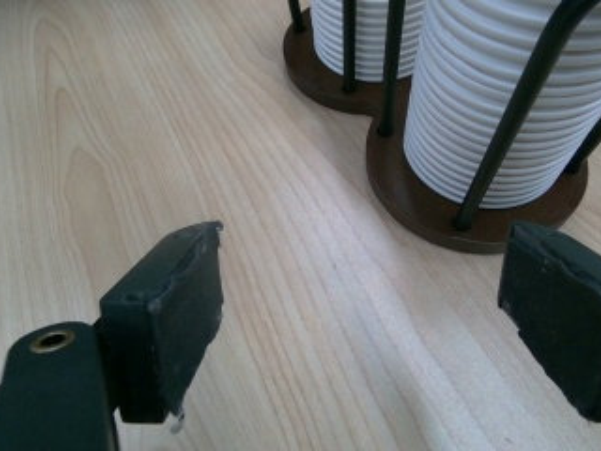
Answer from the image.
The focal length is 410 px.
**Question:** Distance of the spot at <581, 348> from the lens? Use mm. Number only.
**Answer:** 68

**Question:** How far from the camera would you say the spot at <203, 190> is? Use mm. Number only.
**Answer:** 219

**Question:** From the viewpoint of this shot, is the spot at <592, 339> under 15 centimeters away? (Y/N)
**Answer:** Y

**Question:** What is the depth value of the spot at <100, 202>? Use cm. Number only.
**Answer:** 22.3

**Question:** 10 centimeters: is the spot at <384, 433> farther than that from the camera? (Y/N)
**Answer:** Y

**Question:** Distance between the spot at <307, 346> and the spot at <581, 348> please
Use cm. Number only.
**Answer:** 11.6

